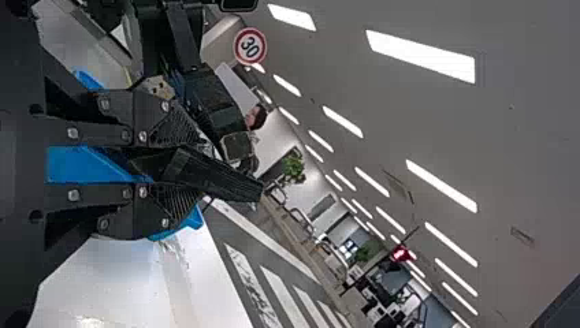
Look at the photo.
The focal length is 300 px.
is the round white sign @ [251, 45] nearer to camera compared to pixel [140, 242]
Nope.
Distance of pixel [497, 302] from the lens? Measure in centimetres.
Roughly 629.9 centimetres.
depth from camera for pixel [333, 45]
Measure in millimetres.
Roughly 4026 millimetres.
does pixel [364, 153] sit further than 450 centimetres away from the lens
Yep.
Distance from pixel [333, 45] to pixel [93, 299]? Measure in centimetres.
Roughly 417.2 centimetres.
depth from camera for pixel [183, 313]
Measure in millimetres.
Roughly 405 millimetres.
